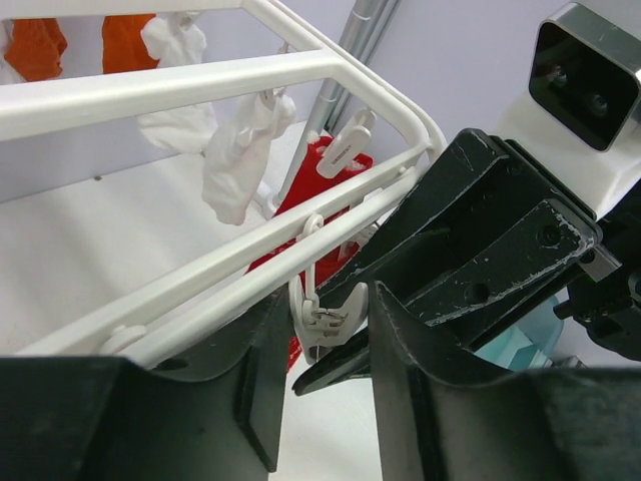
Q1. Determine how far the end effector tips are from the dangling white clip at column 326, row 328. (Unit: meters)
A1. 0.017 m

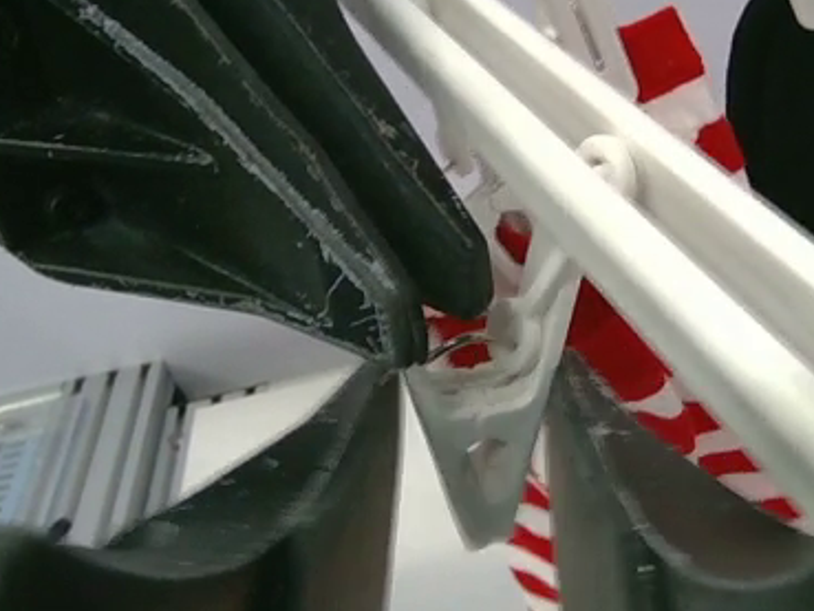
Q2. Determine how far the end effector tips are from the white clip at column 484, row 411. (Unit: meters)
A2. 0.022 m

